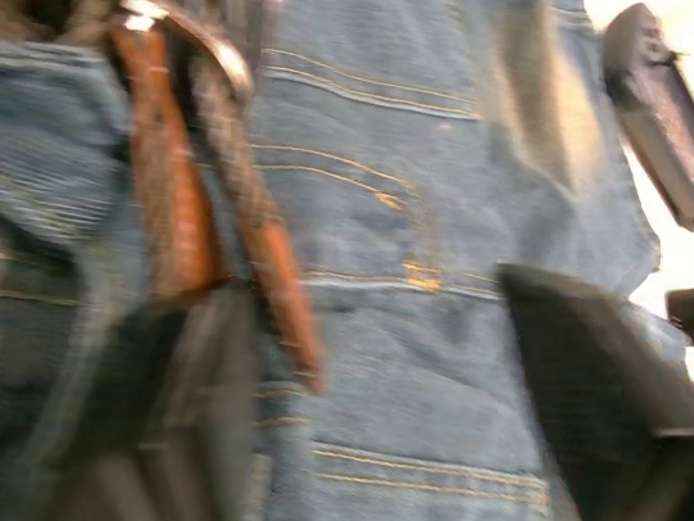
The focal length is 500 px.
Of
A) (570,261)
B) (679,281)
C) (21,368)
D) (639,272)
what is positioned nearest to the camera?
(21,368)

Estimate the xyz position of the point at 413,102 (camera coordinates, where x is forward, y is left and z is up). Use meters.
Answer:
(0.218, -0.028, 0.068)

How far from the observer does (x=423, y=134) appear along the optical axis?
0.715ft

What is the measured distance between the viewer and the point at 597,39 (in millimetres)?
415

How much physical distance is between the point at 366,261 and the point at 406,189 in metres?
0.041

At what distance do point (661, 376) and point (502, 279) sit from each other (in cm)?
4.2

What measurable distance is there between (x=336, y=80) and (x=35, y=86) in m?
0.123

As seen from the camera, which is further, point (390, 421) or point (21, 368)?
point (390, 421)

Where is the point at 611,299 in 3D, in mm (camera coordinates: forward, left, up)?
(78, -40, -6)

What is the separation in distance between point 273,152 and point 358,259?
1.74 inches

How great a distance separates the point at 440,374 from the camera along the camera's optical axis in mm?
184

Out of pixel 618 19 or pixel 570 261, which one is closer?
pixel 570 261

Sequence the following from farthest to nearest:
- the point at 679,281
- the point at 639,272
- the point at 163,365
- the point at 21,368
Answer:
the point at 679,281 → the point at 639,272 → the point at 21,368 → the point at 163,365

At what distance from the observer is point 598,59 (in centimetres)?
40.4

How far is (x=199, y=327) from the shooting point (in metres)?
0.068

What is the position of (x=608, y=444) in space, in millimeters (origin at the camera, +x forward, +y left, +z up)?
(65, -34, -24)

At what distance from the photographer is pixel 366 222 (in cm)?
17.5

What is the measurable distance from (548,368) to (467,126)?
0.185m

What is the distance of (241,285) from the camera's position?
87 mm

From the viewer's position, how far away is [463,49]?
0.262 m

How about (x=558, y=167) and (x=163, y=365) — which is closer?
(x=163, y=365)

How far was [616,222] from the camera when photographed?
1.187 feet

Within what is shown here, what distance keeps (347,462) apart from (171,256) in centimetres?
9.0
